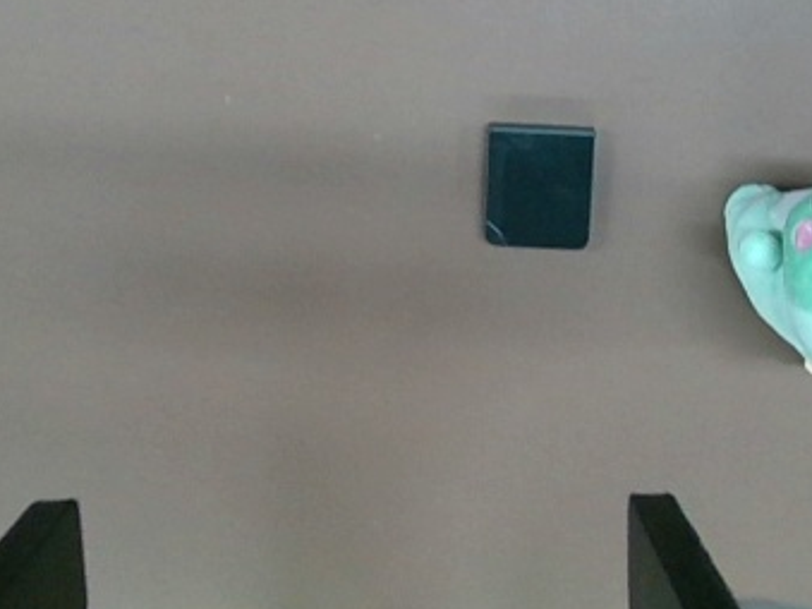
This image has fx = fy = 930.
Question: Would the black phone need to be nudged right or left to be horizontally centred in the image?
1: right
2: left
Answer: 2

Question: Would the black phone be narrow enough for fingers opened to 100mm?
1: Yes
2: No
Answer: 1

